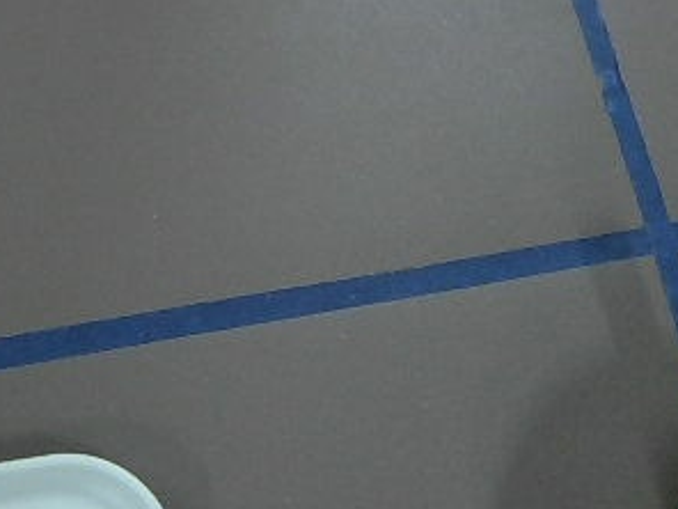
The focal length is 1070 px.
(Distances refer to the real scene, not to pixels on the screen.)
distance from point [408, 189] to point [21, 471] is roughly 15.6 cm
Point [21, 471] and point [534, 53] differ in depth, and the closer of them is point [21, 471].
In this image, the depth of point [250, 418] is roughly 34.2 cm.
